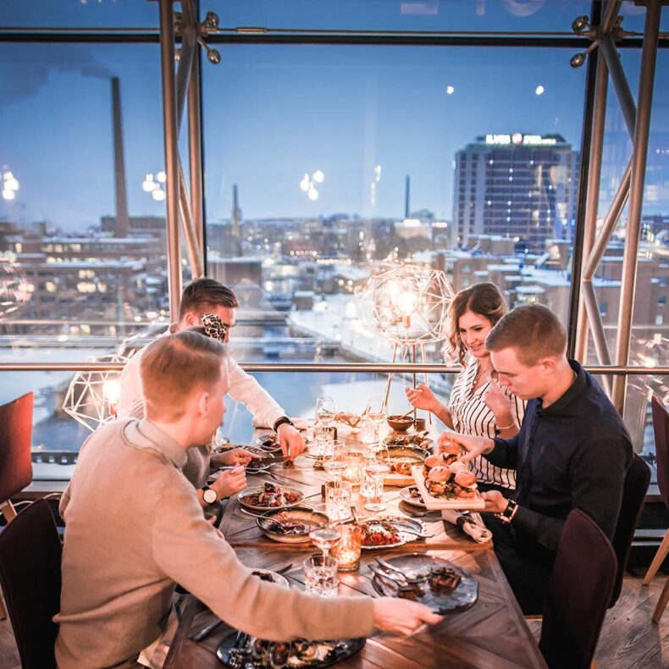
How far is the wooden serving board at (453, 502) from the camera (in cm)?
183.5
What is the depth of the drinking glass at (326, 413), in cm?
255.2
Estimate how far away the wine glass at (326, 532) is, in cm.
152.7
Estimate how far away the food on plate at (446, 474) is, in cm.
191.5
